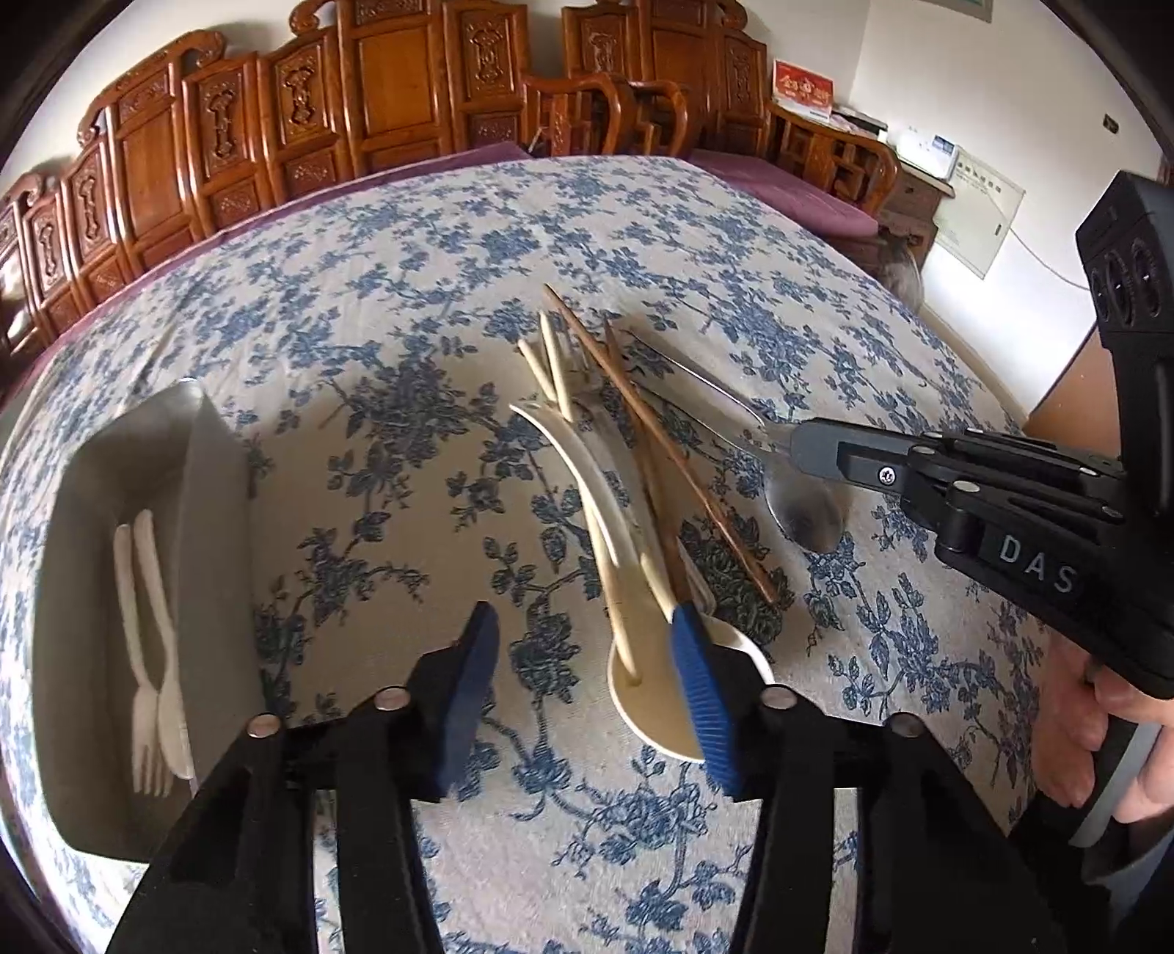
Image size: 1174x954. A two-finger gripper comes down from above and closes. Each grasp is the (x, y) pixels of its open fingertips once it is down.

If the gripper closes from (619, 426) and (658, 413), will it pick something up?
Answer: Yes

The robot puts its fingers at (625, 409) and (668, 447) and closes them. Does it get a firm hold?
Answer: No

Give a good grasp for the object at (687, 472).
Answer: [[620, 437], [671, 418]]

